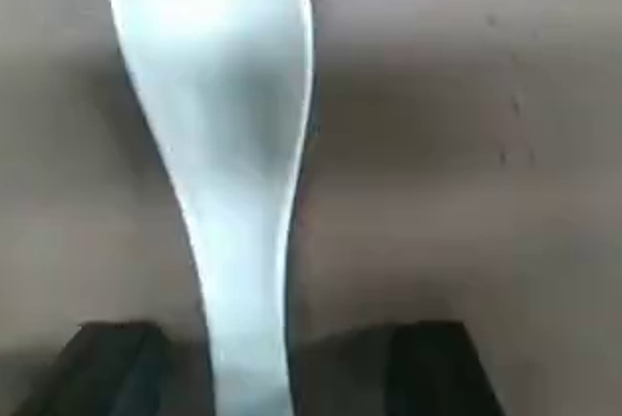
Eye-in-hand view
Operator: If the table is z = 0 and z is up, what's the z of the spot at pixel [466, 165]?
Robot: Its height is 0.000m.
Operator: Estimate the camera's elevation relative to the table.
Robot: It's 0.153m up.
